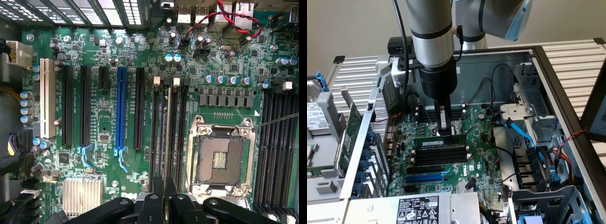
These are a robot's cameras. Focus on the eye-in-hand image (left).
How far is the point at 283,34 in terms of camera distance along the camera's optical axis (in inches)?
7.87

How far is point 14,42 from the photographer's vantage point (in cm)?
18.2

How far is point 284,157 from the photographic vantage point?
211mm

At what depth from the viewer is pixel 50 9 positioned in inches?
6.59

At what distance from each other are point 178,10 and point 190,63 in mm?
55

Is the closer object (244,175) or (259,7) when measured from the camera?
(259,7)

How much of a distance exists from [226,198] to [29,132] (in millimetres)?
238

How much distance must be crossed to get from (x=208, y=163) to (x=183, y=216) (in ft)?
0.457

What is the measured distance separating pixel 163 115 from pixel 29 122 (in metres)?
0.155

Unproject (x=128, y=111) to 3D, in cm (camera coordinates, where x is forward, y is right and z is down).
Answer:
(21.1, -2.4, -0.3)

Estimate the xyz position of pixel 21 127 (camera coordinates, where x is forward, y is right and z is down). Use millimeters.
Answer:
(212, -149, 16)

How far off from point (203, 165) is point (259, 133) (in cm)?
7.4

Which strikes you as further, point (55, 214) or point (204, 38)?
point (204, 38)

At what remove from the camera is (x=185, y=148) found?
8.36 inches

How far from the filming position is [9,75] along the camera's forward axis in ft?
0.652

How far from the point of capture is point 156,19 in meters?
0.201

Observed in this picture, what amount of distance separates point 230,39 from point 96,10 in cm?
14.4

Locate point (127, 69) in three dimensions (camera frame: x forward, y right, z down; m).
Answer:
(0.207, -0.024, -0.050)

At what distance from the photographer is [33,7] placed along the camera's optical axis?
0.536ft

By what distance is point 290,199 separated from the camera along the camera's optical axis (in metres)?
0.213
